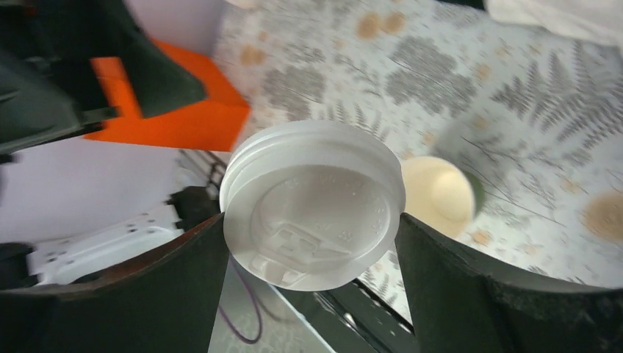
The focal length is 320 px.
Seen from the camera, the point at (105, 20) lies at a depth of 23.1 cm.
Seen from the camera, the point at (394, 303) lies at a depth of 44.1 cm.
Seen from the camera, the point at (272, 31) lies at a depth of 58.6 cm.
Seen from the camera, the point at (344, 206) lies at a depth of 12.8 cm.
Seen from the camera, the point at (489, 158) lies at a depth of 36.1 cm.
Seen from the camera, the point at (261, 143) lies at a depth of 12.1 cm.
